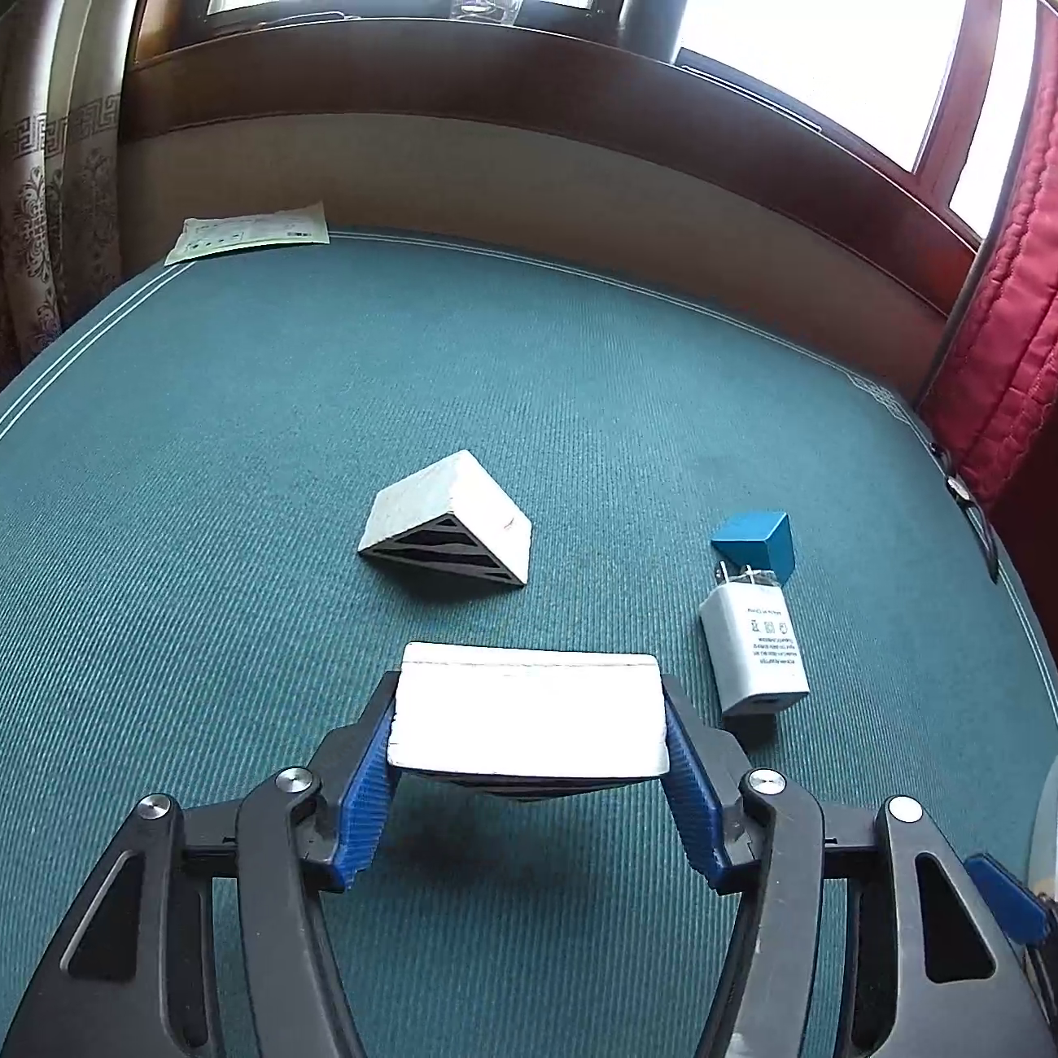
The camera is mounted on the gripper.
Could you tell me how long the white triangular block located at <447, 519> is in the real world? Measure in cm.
Around 5.7 cm long.
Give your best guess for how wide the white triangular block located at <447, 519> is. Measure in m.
I'd put it at 0.040 m.
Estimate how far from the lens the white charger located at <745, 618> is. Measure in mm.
About 156 mm.
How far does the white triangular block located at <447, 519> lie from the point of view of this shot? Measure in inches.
5.8 in.
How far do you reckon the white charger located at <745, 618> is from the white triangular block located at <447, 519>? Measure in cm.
About 10.3 cm, straight-line.
